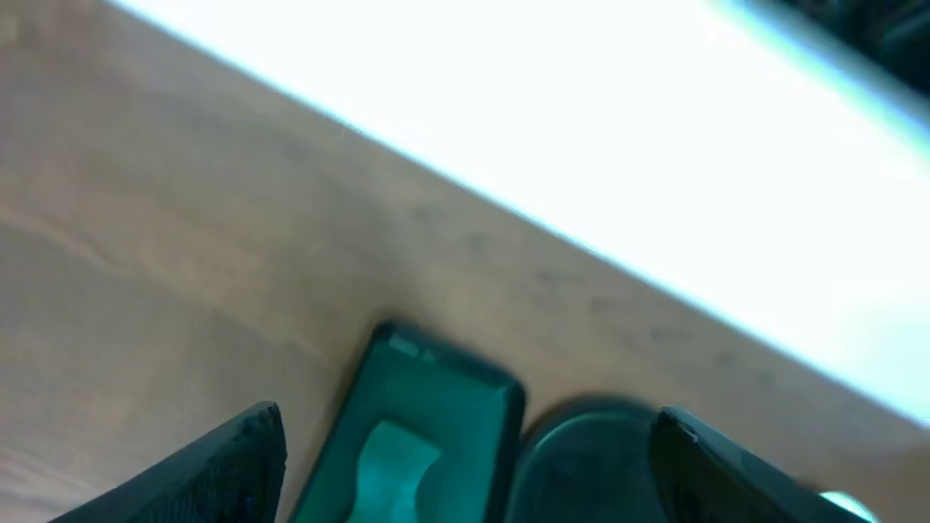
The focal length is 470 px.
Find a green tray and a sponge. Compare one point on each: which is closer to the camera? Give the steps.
Green tray: at (465, 407), depth ≈ 53.0 cm
Sponge: at (394, 465), depth ≈ 44.0 cm
Compare the depths: 44.0 < 53.0
Closer: sponge
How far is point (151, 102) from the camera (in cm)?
58.5
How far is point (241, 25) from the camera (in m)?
0.630
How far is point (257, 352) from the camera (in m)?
0.475
